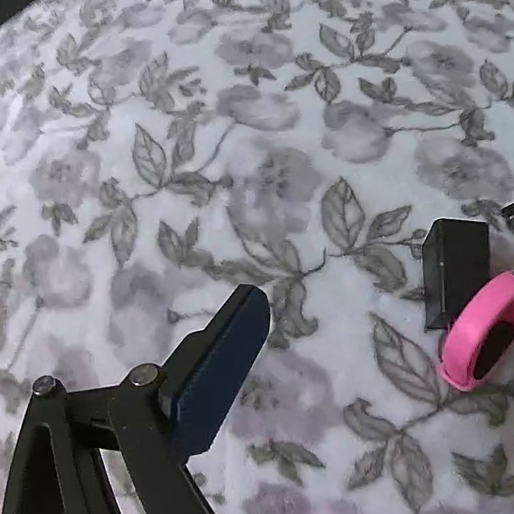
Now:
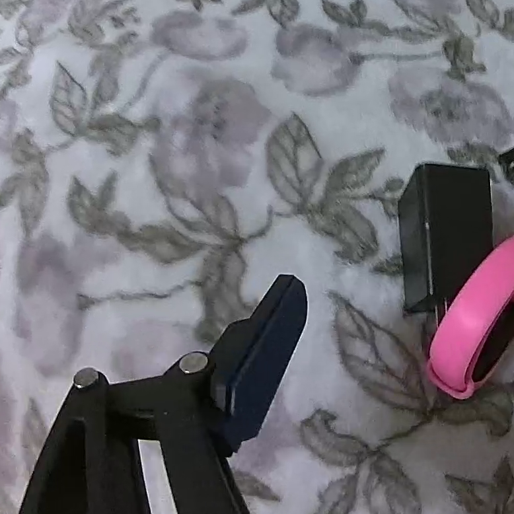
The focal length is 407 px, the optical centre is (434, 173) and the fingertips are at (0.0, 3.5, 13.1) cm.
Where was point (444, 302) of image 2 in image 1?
[452, 320]
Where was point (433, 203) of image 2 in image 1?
[446, 248]
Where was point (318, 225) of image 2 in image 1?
[362, 263]
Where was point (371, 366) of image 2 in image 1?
[399, 367]
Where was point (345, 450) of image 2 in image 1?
[377, 429]
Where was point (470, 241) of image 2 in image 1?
[472, 276]
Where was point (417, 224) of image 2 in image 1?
[435, 264]
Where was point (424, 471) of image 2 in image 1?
[436, 448]
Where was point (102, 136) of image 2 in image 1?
[184, 189]
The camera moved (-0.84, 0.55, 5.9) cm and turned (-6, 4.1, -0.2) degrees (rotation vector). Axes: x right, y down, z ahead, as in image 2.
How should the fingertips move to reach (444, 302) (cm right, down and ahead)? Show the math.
Match in image 1: (452, 320)
Lens distortion: too large to triangulate
Depth by eye: about 13.3 cm
Right of the camera: about 0.4 cm
Down from the camera: about 4.4 cm
Offset = (right, down, depth) - fingertips = (0.4, 4.4, 13.3) - (0.0, 3.5, 13.1) = (0.4, 0.9, 0.2) cm
If I closed now, would that point be between the fingertips? yes
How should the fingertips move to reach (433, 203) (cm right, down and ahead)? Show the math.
Match in image 1: (446, 248)
Lens distortion: small
Corrected for the turn = (446, 248) rotated by (6, -4.1, 0.2) degrees = (417, 205)
Shift in x = 417 - 433 = -16 px
Pixels from centre = 417 - 434 = -17 px
Depth = (focal length * move right - pixels from centre * move ahead) / shift = (407 * (-0.84) - (-17) * 5.9) / (-16) = (-341.88 - (-100.3)) / (-16) = -241.58 / (-16) = 15.1 cm
Right of the camera = (x - centre x) * depth / focal length = (433 - 434) * 15.1 / 407 = 0.0 cm
Down from the camera = (y - centre y) * depth / focal length = (203 - 173) * 15.1 / 407 = 1.1 cm
Offset = (right, down, depth) - fingertips = (0.0, 1.1, 15.1) - (0.0, 3.5, 13.1) = (0.0, -2.4, 2.0) cm
If I closed now, would that point be between the fingertips? no
